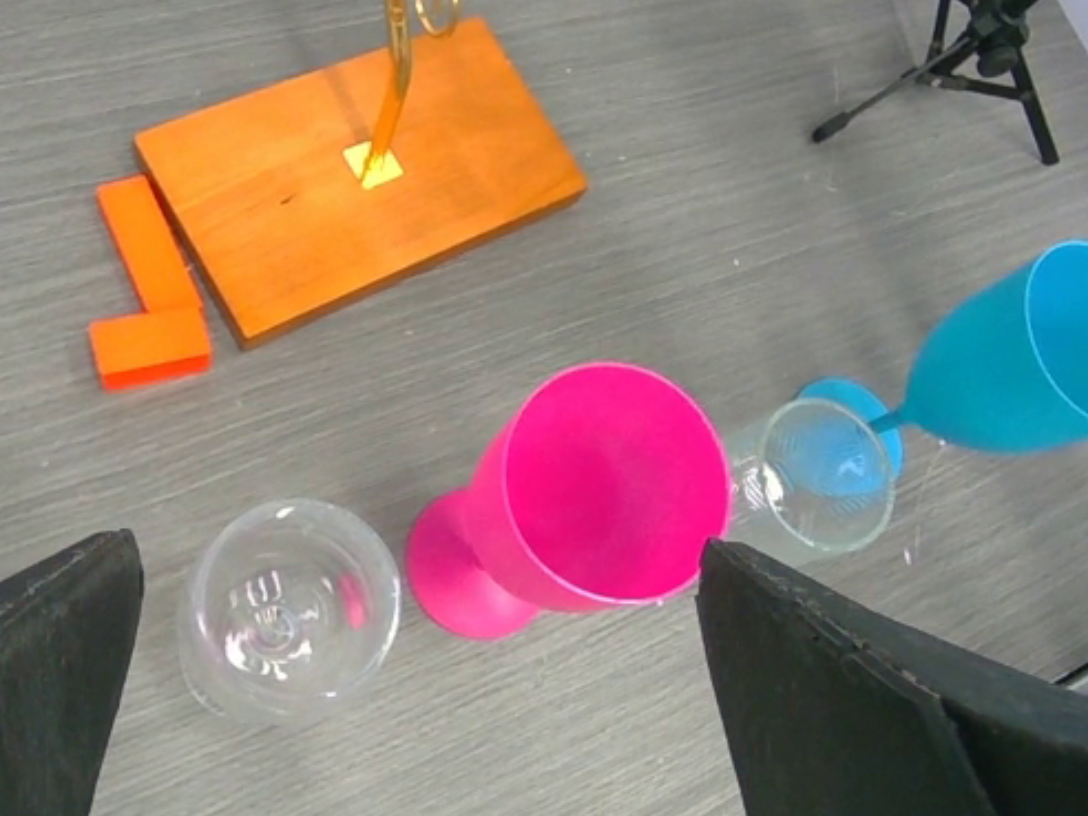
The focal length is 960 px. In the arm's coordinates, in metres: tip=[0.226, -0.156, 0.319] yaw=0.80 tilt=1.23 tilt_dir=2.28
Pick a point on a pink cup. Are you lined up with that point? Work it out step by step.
Pink cup: at (580, 525)
Spot straight below the gripper: (298, 663)
Offset right in the image ≈ 0.123 m
Offset up in the image ≈ 0.069 m
Image right, in the arm's axes = (cos(yaw), sin(yaw)) = (cos(0.80), sin(0.80)) = (0.697, 0.717)
Image up, in the arm's axes = (-sin(yaw), cos(yaw)) = (-0.717, 0.697)
Move = offset right × image right + offset up × image up = 0.123 × (0.697, 0.717) + 0.069 × (-0.717, 0.697) = (0.036, 0.136) m
Target = tip + move = (0.226, -0.156) + (0.036, 0.136) = (0.262, -0.020) m
Length of the move = √(0.036² + 0.136²) = 0.141 m
Lined up (within 0.02 m)? 0.141 ≥ 0.02, so no
